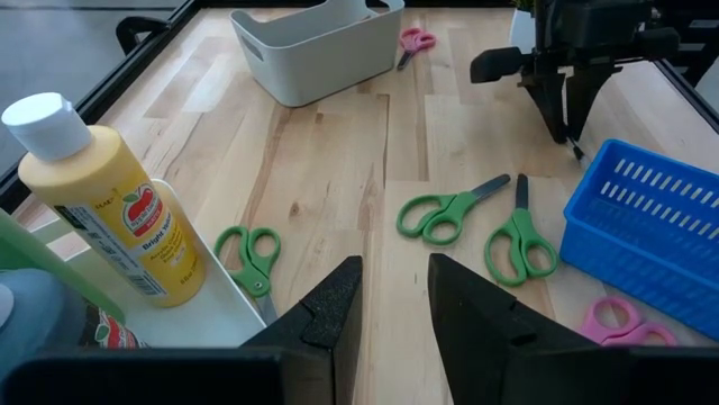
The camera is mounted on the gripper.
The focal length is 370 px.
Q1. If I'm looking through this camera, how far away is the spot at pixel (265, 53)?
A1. 39.2 cm

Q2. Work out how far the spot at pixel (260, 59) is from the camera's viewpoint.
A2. 41.8 cm

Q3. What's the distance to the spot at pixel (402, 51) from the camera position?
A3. 53.6 cm

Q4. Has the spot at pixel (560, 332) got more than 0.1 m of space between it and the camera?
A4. no

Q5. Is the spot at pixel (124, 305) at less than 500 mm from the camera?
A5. yes

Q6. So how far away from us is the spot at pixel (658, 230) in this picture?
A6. 31.1 cm

